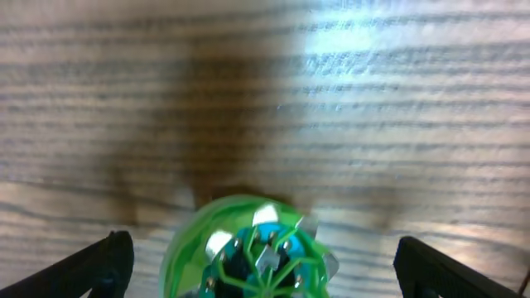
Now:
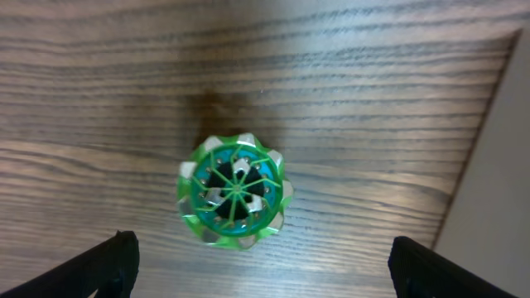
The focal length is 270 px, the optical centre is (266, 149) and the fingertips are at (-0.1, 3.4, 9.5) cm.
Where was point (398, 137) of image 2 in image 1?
[468, 175]
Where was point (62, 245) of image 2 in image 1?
out of view
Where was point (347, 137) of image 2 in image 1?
[396, 175]
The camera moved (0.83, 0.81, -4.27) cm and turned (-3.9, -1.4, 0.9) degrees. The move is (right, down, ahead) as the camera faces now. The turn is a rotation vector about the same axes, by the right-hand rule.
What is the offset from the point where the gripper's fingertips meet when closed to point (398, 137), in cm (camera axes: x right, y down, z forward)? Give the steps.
In image 1: (468, 175)
Lens distortion: small
Without the rotation = (468, 175) rotated by (3.9, 1.4, -0.9) degrees = (478, 154)
Shift in x = 478 - 398 = 80 px
Pixels from centre = 478 - 266 = 212 px
Depth = (focal length · move right - pixels from centre · move ahead) / shift = (270 · 0.83 - 212 · (-4.27)) / 80 = (224.1 - (-905.24)) / 80 = 1129.34 / 80 = 14.1 cm
Right of the camera = (x - centre x) · depth / focal length = (398 - 266) · 14.1 / 270 = 6.9 cm
Down from the camera = (y - centre y) · depth / focal length = (137 - 149) · 14.1 / 270 = -0.6 cm
From the fingertips = (right, down, depth) - fingertips = (6.9, -0.6, 14.1) - (-0.1, 3.4, 9.5) = (7.0, -4.0, 4.6) cm
Would the fingertips close on that exact spot? no
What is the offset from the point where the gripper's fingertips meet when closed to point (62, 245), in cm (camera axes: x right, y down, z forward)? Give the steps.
In image 1: out of view, so can't triangulate
Estimated depth ≈ 16.4 cm
Right of the camera ≈ -12.6 cm
Down from the camera ≈ 5.9 cm
From the fingertips = (right, down, depth) - fingertips = (-12.6, 5.9, 16.4) - (-0.1, 3.4, 9.5) = (-12.5, 2.5, 6.9) cm
Would the fingertips close on that exact spot? no
